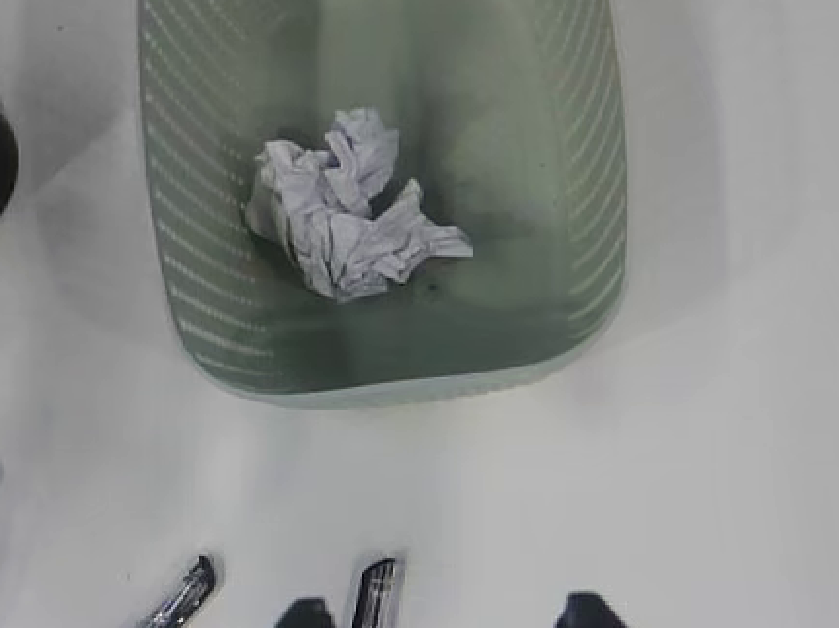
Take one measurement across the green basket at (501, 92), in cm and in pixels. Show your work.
Physical span ≈ 15.5 cm
Edges: (150, 200), (625, 200)
Span in the image = 625 − 150 = 475 px
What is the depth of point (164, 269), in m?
0.302
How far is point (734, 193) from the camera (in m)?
0.388
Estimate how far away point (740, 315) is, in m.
0.381
